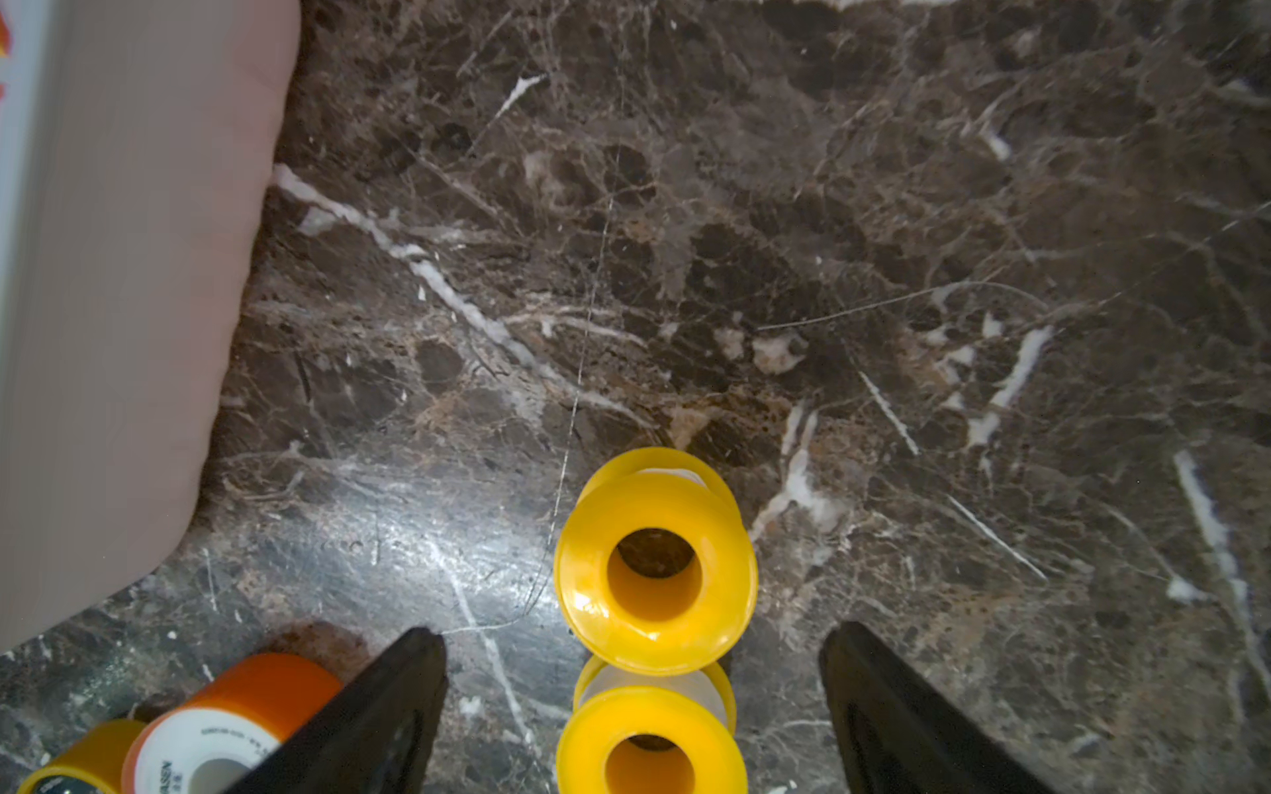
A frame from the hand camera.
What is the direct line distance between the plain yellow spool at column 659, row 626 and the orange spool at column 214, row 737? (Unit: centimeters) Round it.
15
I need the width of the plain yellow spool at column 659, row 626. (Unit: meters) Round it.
0.06
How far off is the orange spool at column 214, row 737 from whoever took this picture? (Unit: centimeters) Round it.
15
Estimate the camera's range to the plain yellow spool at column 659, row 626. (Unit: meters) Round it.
0.13
